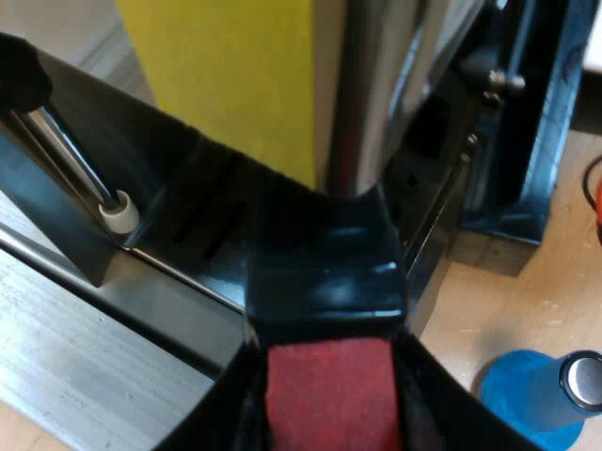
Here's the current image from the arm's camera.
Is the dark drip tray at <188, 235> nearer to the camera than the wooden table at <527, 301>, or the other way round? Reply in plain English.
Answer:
When the wooden table at <527, 301> and the dark drip tray at <188, 235> are compared by distance to the camera, the closer is the dark drip tray.
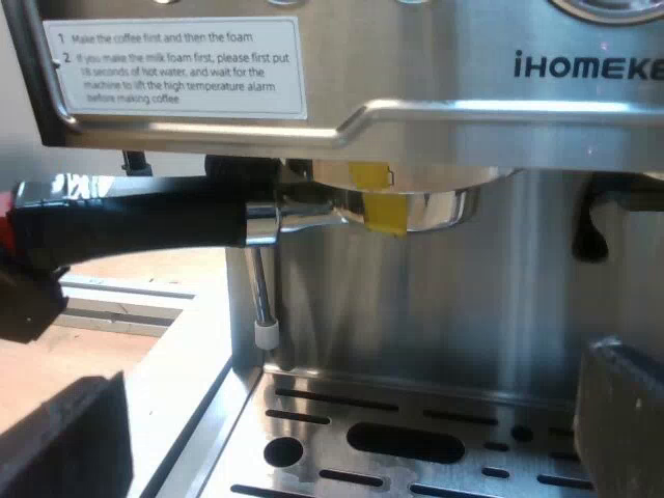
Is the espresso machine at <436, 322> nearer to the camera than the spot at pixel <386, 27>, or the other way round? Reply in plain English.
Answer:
When the spot at pixel <386, 27> and the espresso machine at <436, 322> are compared by distance to the camera, the closer is the spot at pixel <386, 27>.
